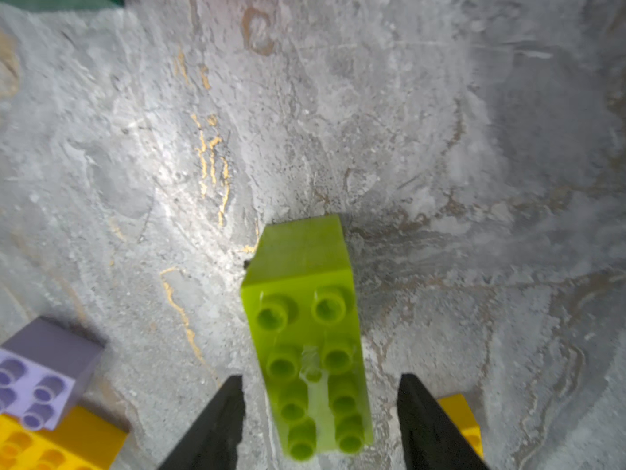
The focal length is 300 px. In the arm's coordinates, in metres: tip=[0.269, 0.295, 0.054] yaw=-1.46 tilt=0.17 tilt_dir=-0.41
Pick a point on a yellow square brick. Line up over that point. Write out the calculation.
Yellow square brick: at (58, 463)
Going straight down, the gripper lands at: (326, 393)
Gap right in the image ~ -0.123 m
Gap up in the image ~ -0.066 m
Image right, in the arm's axes = (cos(yaw), sin(yaw)) = (cos(-1.46), sin(-1.46)) = (0.111, -0.994)
Image up, in the arm's axes = (-sin(yaw), cos(yaw)) = (0.994, 0.111)
Move = gap right * image right + gap up * image up = -0.123 * (0.111, -0.994) + (-0.066) * (0.994, 0.111) = (-0.079, 0.115) m
New position = tip + move = (0.269, 0.295) + (-0.079, 0.115) = (0.190, 0.410) m
Length of the move = sqrt((-0.079)**2 + 0.115**2) = 0.140 m
Lined up before moving (within 0.02 m)? 0.140 >= 0.02, so no
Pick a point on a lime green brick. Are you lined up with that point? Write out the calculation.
Lime green brick: at (297, 292)
Going straight down, the gripper lands at: (326, 393)
Gap right in the image ~ -0.009 m
Gap up in the image ~ 0.036 m
Image right, in the arm's axes = (cos(yaw), sin(yaw)) = (cos(-1.46), sin(-1.46)) = (0.111, -0.994)
Image up, in the arm's axes = (-sin(yaw), cos(yaw)) = (0.994, 0.111)
Move = gap right * image right + gap up * image up = -0.009 * (0.111, -0.994) + 0.036 * (0.994, 0.111) = (0.035, 0.013) m
New position = tip + move = (0.269, 0.295) + (0.035, 0.013) = (0.304, 0.308) m
Length of the move = sqrt(0.035**2 + 0.013**2) = 0.037 m
Lined up (within 0.02 m)? 0.037 >= 0.02, so no
